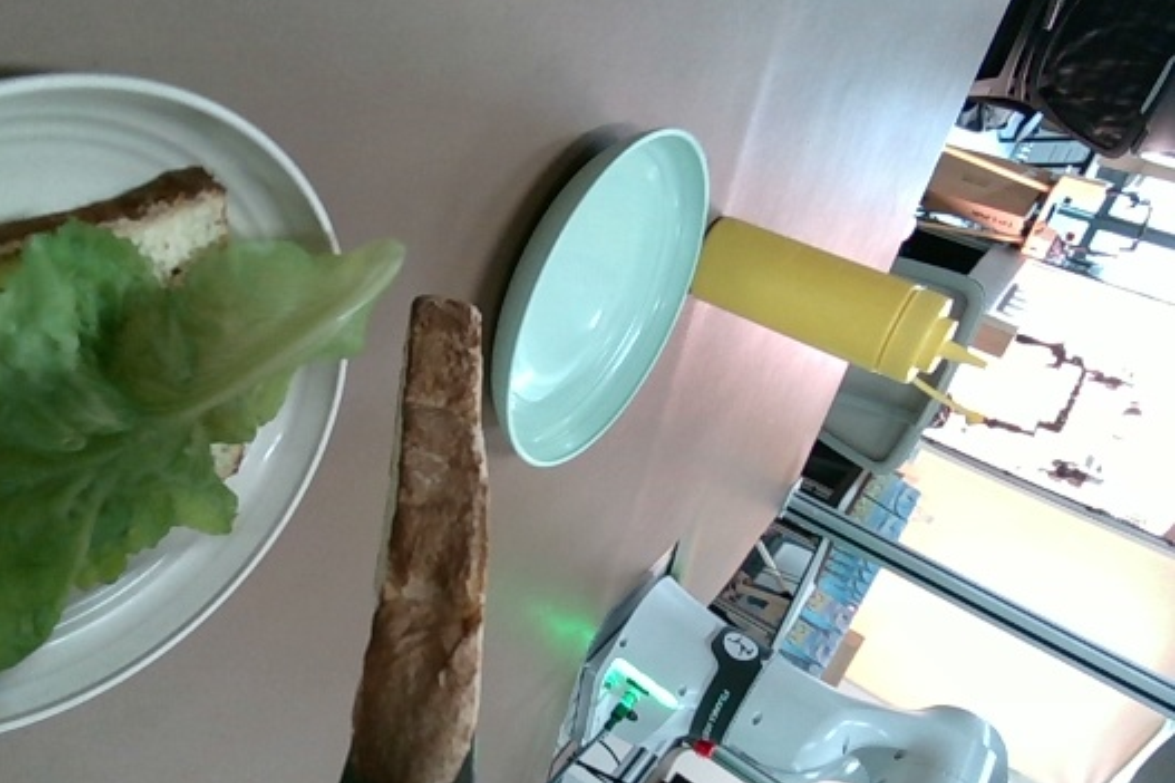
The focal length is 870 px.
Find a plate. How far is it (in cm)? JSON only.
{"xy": [598, 288], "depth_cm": 51.2}
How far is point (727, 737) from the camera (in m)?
0.879
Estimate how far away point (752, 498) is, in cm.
125.4
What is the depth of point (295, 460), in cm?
33.2
